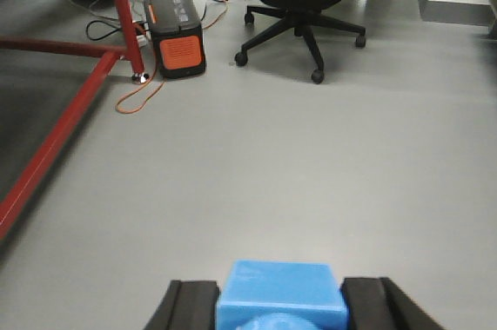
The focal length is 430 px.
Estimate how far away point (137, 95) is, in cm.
186.9
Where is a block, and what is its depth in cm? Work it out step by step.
Position in the image: (277, 300)
Edges: (218, 299), (347, 323)
Span in pixels = √((347 − 218)² + (323 − 299)²) = 131 px
Physical span ≈ 3.2 cm
Distance from the camera = focal length × physical span ÷ span in pixels = 430 × 3.2 ÷ 131 = 10.5 cm
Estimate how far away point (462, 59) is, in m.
2.081
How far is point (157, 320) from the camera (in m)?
0.106
